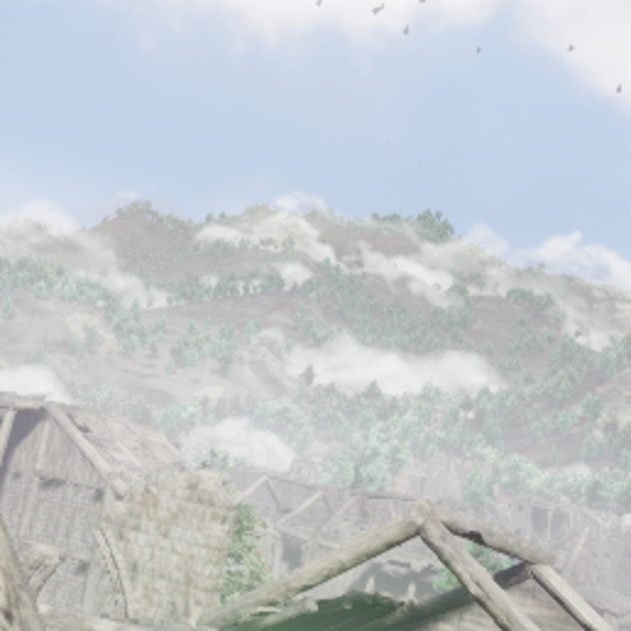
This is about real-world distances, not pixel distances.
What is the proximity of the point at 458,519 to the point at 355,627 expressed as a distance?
4971mm

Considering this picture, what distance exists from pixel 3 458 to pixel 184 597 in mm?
21863

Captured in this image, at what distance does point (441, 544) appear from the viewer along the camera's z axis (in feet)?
42.9

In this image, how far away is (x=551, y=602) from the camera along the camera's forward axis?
54.0ft

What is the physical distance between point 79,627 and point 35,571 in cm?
775

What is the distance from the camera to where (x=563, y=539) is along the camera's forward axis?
42.7m

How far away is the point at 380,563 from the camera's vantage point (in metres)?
41.0

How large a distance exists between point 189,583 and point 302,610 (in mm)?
3930

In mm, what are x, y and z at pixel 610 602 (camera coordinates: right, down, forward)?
(14317, 14309, 39565)

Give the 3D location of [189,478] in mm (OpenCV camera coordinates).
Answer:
(-2990, 3847, 17976)

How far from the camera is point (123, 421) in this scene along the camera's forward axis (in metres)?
38.8

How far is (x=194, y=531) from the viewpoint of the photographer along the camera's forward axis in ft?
57.6

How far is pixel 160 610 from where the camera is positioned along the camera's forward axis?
56.8 ft

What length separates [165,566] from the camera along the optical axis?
57.6 feet

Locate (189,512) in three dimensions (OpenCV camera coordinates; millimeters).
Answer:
(-2948, 4578, 17725)

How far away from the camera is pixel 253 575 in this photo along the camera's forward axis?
2502 centimetres

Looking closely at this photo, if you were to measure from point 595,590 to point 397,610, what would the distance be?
93.3ft
